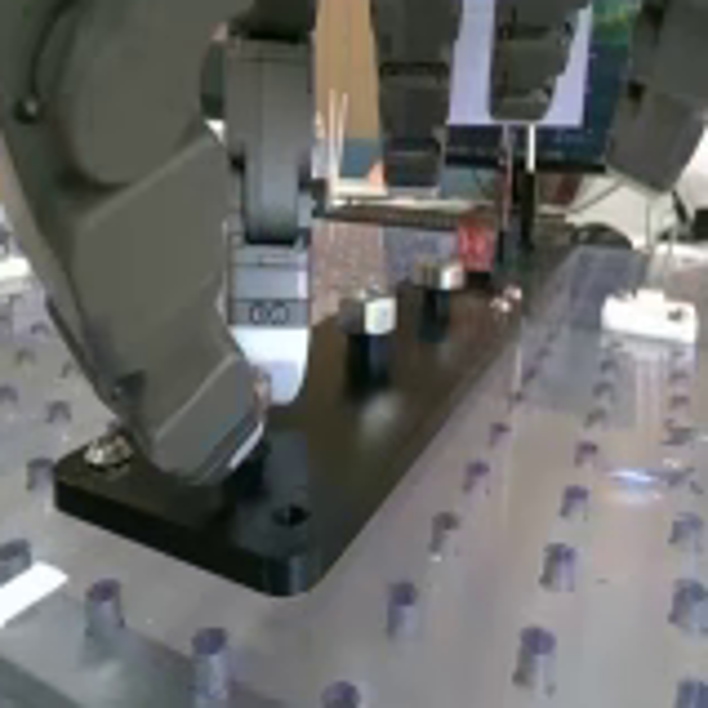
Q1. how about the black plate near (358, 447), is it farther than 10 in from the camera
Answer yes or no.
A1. no

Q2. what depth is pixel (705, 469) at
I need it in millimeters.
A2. 156 mm

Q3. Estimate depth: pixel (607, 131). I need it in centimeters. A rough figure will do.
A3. 103 cm

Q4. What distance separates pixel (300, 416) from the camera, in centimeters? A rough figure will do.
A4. 17 cm

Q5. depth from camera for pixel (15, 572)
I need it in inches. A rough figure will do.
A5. 5 in

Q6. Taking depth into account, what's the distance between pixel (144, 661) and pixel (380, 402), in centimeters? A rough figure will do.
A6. 9 cm

